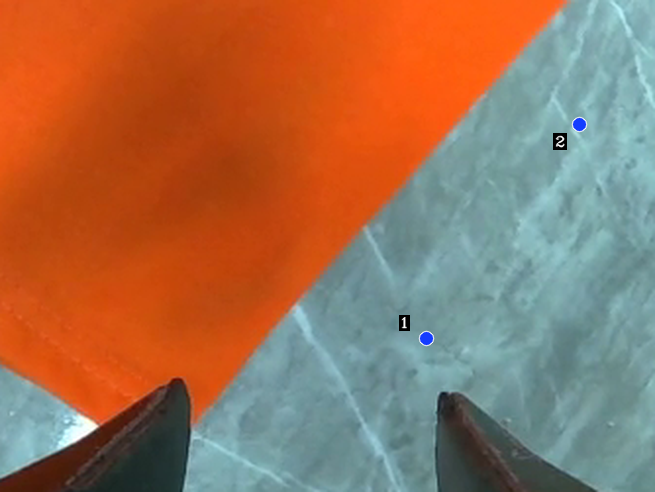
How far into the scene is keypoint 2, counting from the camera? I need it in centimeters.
24.6

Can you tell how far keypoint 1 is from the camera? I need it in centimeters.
24.6

